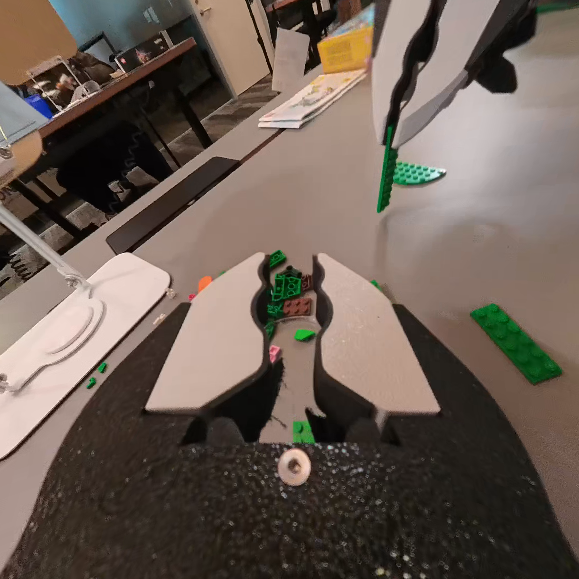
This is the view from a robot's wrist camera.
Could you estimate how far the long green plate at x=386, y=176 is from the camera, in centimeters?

About 21.6cm

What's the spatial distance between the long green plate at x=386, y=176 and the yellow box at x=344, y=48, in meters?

About 0.496m

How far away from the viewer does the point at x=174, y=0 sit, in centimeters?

About 289.7cm

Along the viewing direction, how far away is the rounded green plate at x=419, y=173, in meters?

About 0.276m

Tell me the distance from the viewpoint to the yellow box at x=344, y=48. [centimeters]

About 52.2cm

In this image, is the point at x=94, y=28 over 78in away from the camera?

Yes

